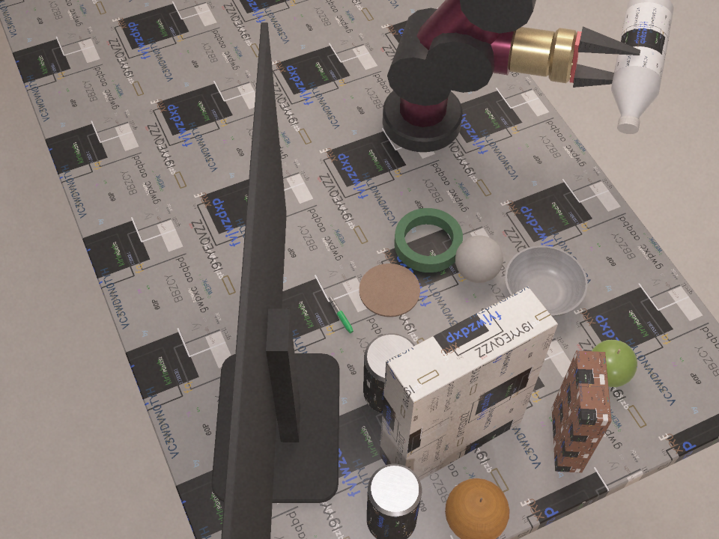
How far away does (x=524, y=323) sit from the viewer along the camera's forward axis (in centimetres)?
109.2

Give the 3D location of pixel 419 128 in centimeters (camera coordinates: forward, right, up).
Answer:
(157.6, 9.8, 23.3)

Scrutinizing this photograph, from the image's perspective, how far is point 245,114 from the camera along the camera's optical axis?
1636 mm

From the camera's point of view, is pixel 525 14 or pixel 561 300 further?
pixel 561 300

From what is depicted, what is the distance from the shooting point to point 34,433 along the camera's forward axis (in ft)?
6.557

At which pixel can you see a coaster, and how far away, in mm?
[389,290], 1445 mm

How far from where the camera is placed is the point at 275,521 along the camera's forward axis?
125.7 cm

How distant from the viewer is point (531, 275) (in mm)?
1461

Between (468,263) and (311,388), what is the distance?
29.6 cm

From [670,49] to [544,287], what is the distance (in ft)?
4.729

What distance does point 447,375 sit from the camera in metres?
1.056

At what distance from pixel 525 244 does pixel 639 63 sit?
1.054 ft

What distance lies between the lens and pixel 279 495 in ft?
4.152

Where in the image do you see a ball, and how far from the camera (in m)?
(478, 259), 1.402 m

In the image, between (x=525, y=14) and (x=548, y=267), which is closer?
(x=525, y=14)

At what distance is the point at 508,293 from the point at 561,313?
0.093 m

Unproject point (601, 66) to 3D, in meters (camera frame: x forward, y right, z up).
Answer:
(2.576, 0.655, 0.549)

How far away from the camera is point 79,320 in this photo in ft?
7.035
